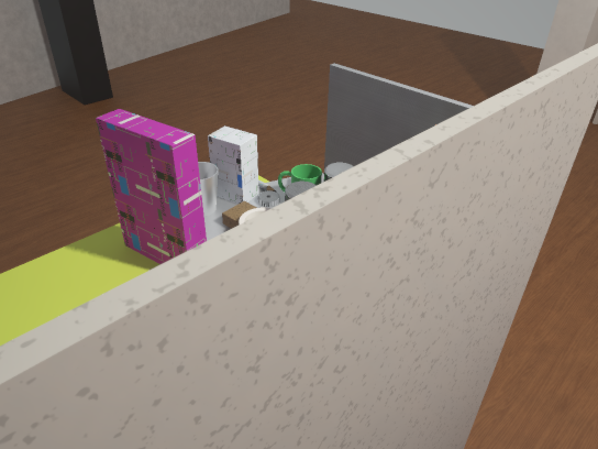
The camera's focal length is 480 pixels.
Kindly provide the distance between the gear at (268, 198) and the box at (234, 163). [millimeters] Just the number. Answer: 123
i need the depth for the spot at pixel (349, 201)
[millimeters] Just the number. Answer: 309
distance from camera to the gear at (268, 198), in millimeters? Just the number. Answer: 1150
i need the depth for the box at (234, 163)
[millimeters] Just the number. Answer: 1090
If you measured straight from the spot at pixel (349, 201) to the spot at pixel (187, 241) with a ruler, what would you get, in millimeters? Just the number. Answer: 619
What is the distance between the camera and the spot at pixel (187, 241), in millimeters? Just the number. Answer: 879
please estimate depth for the spot at pixel (185, 234)
[millimeters] Just the number. Answer: 867
What is the distance between the camera and the spot at pixel (87, 157), in millimeters? Just the number. Answer: 2690
